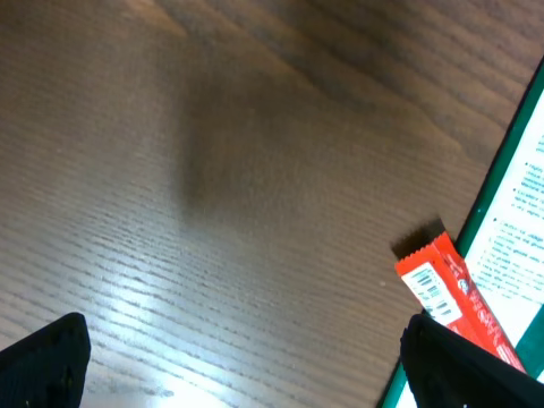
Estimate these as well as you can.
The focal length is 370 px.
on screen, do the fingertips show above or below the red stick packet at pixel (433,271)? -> below
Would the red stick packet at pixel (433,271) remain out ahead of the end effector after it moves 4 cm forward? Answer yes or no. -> yes
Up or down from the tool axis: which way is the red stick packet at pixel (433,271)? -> down
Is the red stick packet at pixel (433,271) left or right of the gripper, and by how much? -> 9.9 cm to the right
